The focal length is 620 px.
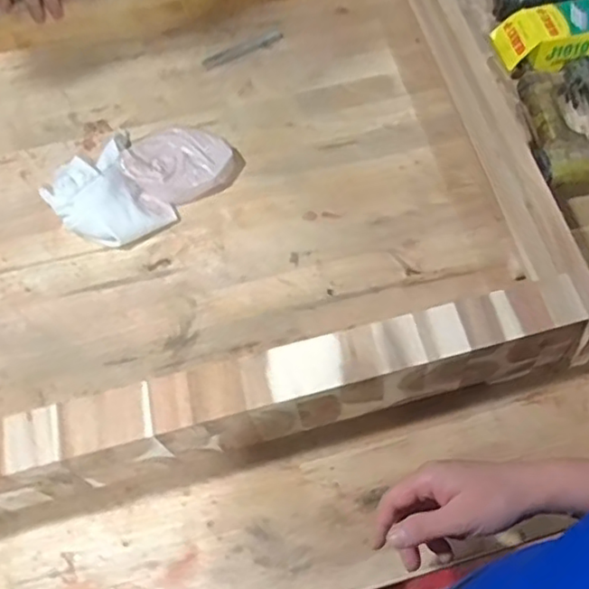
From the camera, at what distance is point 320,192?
2.467ft

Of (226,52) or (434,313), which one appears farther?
(226,52)

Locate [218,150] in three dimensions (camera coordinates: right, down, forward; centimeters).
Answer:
(-8.5, -16.6, 77.6)

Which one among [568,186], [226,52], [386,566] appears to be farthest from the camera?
[226,52]

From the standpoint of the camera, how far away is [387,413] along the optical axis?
0.603 meters

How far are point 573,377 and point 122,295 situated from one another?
1.612 ft

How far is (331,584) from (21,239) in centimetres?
52.4

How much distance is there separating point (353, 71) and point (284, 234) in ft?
0.865

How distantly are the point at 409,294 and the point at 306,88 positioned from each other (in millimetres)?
324

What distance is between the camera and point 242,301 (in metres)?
0.697

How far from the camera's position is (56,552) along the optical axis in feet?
1.911

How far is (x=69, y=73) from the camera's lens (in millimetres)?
897

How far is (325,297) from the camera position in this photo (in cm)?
68.6

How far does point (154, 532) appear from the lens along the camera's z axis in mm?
581

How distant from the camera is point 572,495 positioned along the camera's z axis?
15.68 inches

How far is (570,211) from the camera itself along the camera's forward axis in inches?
27.78

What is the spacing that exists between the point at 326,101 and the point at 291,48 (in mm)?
103

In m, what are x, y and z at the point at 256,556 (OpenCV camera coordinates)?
(-0.035, 0.242, 0.556)

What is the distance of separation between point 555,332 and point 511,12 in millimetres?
493

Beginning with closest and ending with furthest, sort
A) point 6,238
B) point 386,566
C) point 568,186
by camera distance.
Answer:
1. point 386,566
2. point 568,186
3. point 6,238

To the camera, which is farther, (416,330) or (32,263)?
(32,263)

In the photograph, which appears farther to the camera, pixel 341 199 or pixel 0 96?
pixel 0 96

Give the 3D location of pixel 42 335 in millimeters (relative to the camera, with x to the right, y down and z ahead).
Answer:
(-264, 48, 705)
